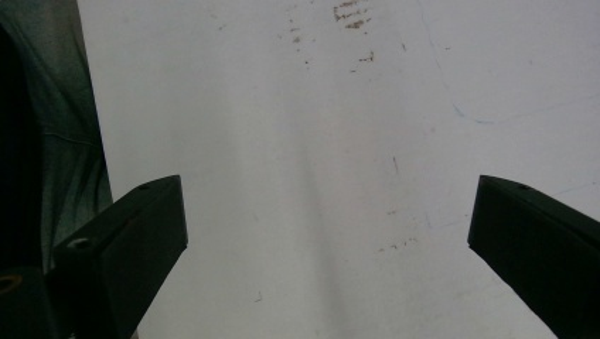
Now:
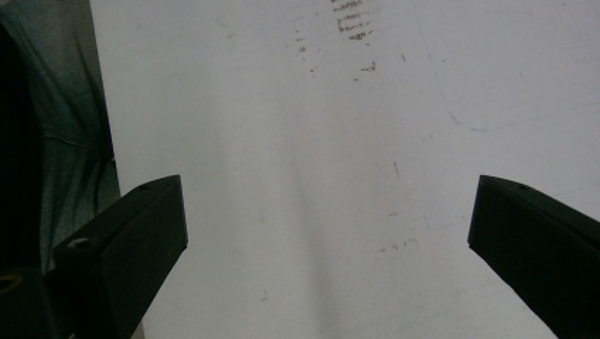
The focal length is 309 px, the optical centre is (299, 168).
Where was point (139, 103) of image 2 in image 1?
[129, 101]
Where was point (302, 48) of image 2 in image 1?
[295, 39]
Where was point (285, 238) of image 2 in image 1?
[279, 237]
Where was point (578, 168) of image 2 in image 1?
[593, 162]
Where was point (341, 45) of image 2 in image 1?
[338, 35]
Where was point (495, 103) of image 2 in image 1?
[503, 93]
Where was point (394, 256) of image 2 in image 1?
[392, 256]
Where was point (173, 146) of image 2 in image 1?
[164, 144]
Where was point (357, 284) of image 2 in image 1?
[354, 285]
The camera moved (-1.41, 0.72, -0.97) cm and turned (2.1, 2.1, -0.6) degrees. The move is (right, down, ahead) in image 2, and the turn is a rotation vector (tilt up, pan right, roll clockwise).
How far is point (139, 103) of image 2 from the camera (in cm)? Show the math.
Same point in image 1: (129, 101)
Lens distortion: small
Without the rotation = (129, 101) rotated by (-2.1, -2.1, 0.6) degrees = (116, 110)
Shift in x = 116 - 139 = -23 px
Pixels from centre = 116 - 299 = -183 px
Depth = (focal length × move right - pixels from centre × move ahead) / shift = (309 × (-1.41) - (-183) × (-0.97)) / (-23) = (-435.69 - 177.51) / (-23) = -613.2 / (-23) = 26.7 cm
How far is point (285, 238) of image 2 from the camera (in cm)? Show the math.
Same point in image 1: (279, 237)
Lens distortion: small
Without the rotation = (279, 237) rotated by (-2.1, -2.1, 0.6) degrees = (267, 249)
Shift in x = 267 - 285 = -18 px
Pixels from centre = 267 - 299 = -32 px
Depth = (focal length × move right - pixels from centre × move ahead) / shift = (309 × (-1.41) - (-32) × (-0.97)) / (-18) = (-435.69 - 31.04) / (-18) = -466.73 / (-18) = 25.9 cm
